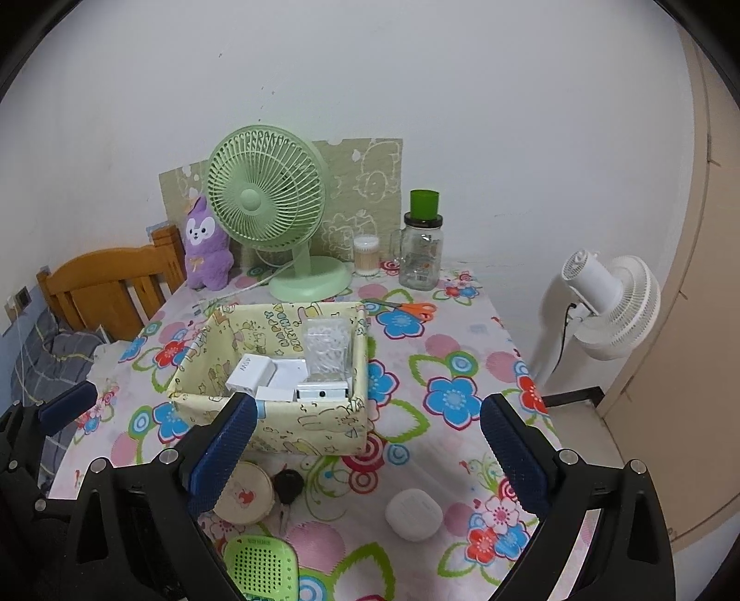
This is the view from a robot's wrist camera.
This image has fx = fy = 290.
Input: Please tell me whether the point at (313,115) or the white oval case at (414,514) is farther from the camera. Reply in plain English.
Output: The point at (313,115) sits farther back.
Input: Need depth of the point at (574,301) from the camera. Reply in plain English.
Output: 58 centimeters from the camera.
Input: What's farther from the viewpoint: the point at (461,363) or the point at (273,405)? Reply in plain English.
Output: The point at (461,363), by depth.
Input: If I drew a straight line from the white oval case at (414,514) to the point at (313,115), how long would it be? Reply in plain English.
Output: ~66 centimeters
